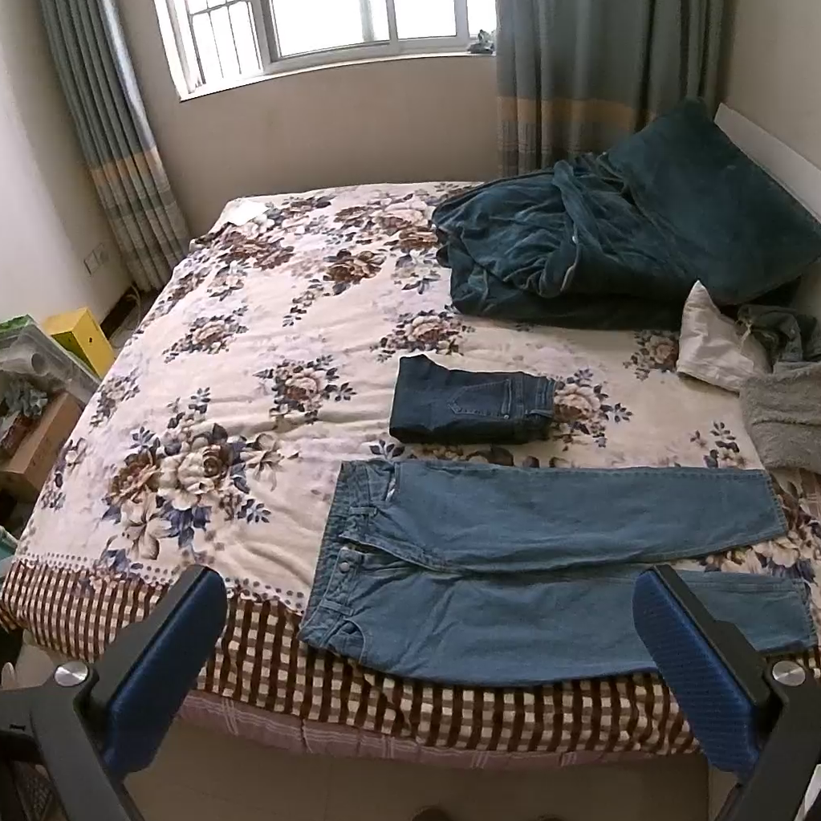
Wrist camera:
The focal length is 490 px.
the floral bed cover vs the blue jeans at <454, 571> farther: The floral bed cover.
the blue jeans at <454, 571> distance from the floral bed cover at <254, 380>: 67.5 centimetres.
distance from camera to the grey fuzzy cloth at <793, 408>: 87.3 centimetres.
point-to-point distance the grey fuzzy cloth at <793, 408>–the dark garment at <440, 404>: 79.4 centimetres.
